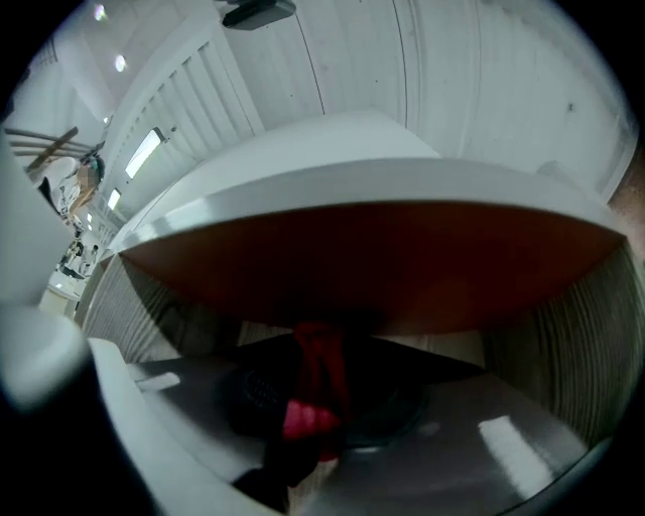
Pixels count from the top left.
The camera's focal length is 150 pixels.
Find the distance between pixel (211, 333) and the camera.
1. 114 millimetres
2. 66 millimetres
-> 1
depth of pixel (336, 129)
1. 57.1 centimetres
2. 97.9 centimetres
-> 1
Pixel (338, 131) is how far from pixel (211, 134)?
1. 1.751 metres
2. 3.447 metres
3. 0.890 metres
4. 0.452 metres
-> 1
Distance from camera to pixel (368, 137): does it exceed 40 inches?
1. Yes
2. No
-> 2
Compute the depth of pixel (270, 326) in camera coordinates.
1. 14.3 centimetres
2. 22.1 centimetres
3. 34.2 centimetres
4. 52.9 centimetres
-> 1
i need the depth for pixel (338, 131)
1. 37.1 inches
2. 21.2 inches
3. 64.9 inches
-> 2
